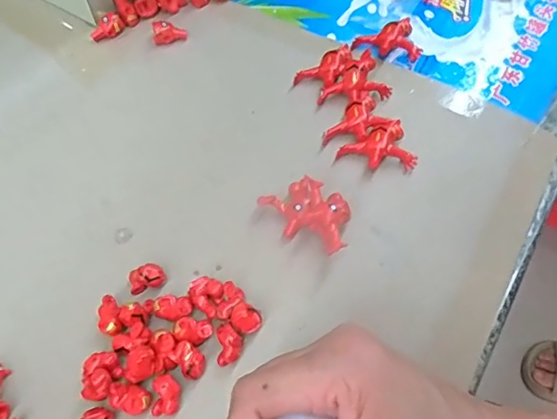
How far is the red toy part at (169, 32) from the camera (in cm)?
39.3
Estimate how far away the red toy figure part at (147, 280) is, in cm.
29.7
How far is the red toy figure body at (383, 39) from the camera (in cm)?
38.3
